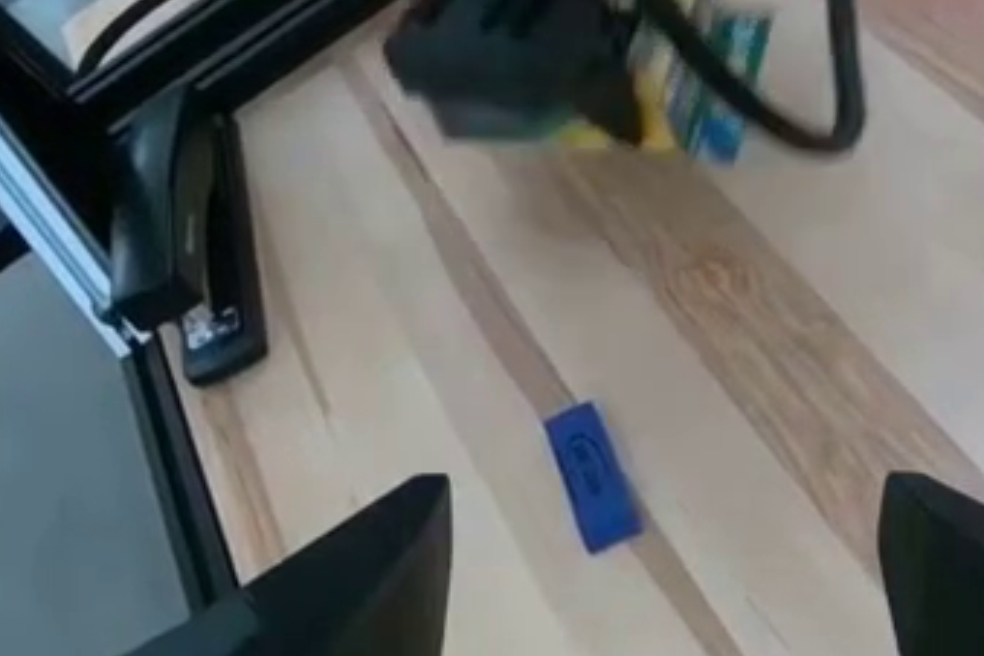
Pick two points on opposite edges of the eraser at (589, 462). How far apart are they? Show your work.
Actual size ≈ 5.2 cm
Edges: (570, 404), (617, 545)
Size in the image = √((617 - 570)² + (545 - 404)²) = 149 px
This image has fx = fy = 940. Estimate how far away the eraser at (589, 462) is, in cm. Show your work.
Depth = focal length · actual size / size in the image = 940 · 5.2 / 149 = 32.8 cm
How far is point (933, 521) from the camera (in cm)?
8.9
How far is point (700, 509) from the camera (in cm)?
30.3
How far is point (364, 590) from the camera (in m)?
0.075
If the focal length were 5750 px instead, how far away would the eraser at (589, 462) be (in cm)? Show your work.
Depth = focal length · actual size / size in the image = 5750 · 5.2 / 149 = 200.7 cm
